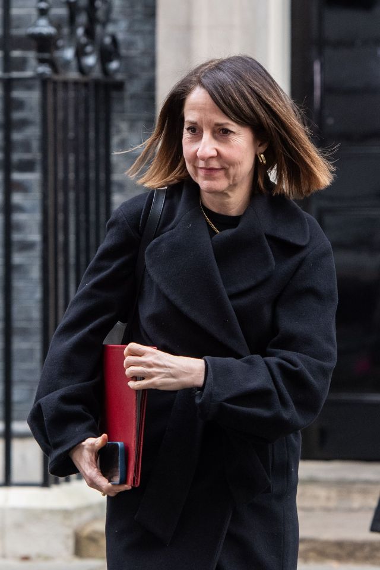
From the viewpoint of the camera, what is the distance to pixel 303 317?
4402 millimetres

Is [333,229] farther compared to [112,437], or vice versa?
[333,229]

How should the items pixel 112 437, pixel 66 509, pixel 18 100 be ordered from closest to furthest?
pixel 112 437 < pixel 66 509 < pixel 18 100

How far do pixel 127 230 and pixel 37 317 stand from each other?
666 centimetres

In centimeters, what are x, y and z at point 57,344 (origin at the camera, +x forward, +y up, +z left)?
(458, -14, 30)

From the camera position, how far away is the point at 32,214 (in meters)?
11.2

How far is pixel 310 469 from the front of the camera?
35.3ft

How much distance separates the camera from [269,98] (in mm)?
4453

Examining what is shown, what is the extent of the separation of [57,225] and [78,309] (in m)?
5.12

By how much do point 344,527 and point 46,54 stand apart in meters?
2.69

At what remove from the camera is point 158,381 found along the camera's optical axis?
4.04 meters

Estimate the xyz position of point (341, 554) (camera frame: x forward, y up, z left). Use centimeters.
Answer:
(932, -126, -70)

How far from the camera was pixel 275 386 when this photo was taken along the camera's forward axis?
167 inches

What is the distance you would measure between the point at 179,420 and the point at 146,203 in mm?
532

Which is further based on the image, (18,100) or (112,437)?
(18,100)

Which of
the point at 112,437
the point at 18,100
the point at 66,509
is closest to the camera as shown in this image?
the point at 112,437

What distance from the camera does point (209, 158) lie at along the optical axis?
173 inches

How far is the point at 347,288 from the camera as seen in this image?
35.7 feet

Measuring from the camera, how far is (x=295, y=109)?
488cm

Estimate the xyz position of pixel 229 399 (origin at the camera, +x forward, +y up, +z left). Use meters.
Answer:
(4.12, -0.23, -0.08)

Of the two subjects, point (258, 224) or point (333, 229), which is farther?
point (333, 229)

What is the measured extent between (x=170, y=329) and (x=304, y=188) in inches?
21.2

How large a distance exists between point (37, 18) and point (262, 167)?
558 centimetres
